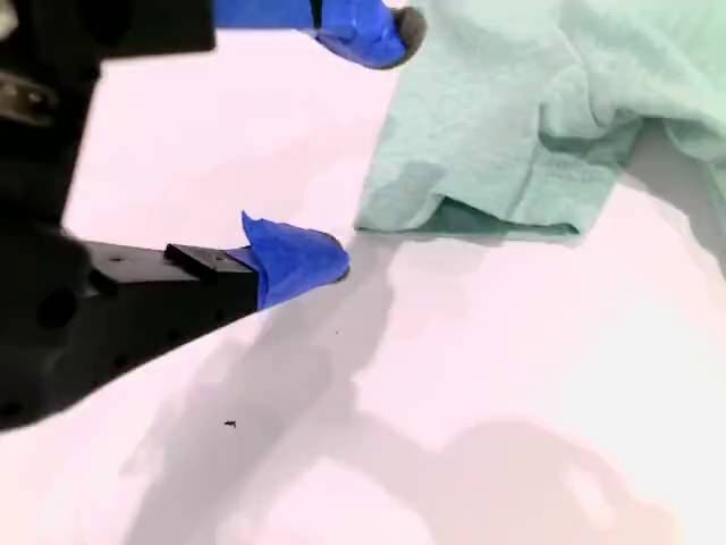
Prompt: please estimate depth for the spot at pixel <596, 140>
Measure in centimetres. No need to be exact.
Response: roughly 16 centimetres

